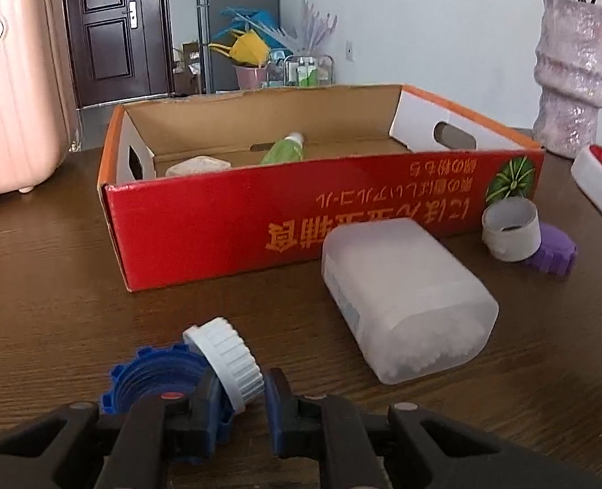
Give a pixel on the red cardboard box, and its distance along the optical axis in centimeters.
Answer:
(303, 233), 25.4 centimeters

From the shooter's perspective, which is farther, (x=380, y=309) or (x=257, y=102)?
(x=257, y=102)

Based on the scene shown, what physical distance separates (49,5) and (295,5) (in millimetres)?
2354

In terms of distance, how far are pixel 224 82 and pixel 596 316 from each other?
289.7 cm

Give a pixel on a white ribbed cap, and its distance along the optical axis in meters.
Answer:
(226, 362), 0.132 meters

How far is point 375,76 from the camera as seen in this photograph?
1.57 metres

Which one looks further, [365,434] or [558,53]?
[558,53]

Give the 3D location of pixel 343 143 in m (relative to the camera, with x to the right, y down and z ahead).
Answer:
(0.051, -0.118, 0.478)

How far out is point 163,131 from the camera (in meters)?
0.41

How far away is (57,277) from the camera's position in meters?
0.25

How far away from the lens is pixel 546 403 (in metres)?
0.17

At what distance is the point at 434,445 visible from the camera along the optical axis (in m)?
0.07

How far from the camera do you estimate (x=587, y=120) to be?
0.50 metres

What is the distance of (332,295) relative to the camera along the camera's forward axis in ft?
0.71

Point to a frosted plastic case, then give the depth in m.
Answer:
(406,297), 0.179 m

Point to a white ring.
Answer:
[510,228]

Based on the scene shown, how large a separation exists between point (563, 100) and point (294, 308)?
21.35 inches

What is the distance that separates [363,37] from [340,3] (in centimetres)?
31.0

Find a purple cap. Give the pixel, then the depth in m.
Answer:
(554, 247), 0.270 m

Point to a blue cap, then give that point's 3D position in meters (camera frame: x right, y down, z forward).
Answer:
[158, 378], at (-0.050, 0.047, 0.136)

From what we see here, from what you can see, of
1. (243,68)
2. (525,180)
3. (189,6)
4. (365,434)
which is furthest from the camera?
(189,6)

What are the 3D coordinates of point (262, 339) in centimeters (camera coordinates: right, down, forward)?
(-1.9, 4.9, 21.0)

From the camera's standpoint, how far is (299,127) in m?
0.46
